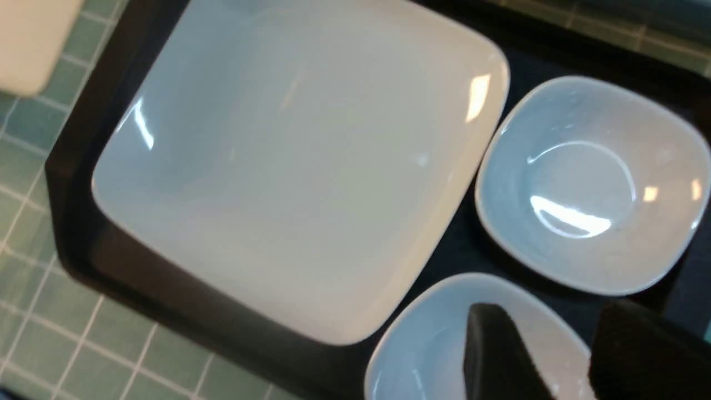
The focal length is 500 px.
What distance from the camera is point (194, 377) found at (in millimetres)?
355

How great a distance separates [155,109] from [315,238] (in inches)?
6.09

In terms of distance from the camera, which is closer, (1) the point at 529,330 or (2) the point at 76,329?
(1) the point at 529,330

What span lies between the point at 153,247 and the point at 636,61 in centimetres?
35.2

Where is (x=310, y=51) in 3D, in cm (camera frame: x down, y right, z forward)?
(-11.5, -4.1, 36.7)

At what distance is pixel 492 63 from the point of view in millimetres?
331

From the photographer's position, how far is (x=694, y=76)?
1.091 feet

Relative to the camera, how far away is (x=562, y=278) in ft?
0.990

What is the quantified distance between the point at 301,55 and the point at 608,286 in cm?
25.6

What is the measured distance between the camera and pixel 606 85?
31.3 centimetres

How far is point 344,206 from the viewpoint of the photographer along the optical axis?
0.349 metres

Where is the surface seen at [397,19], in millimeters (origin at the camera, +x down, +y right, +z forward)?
(-133, 22, 353)

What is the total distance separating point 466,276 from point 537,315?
4.8 cm

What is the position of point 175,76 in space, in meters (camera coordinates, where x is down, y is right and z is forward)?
(-0.098, -0.141, 0.374)

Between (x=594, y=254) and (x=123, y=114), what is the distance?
339 mm

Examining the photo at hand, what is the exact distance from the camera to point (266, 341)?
1.146 feet

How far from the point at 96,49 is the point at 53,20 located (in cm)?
4.4

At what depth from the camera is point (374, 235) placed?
34.1cm

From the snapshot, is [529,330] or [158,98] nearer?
[529,330]

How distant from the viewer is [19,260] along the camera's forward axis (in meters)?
0.384
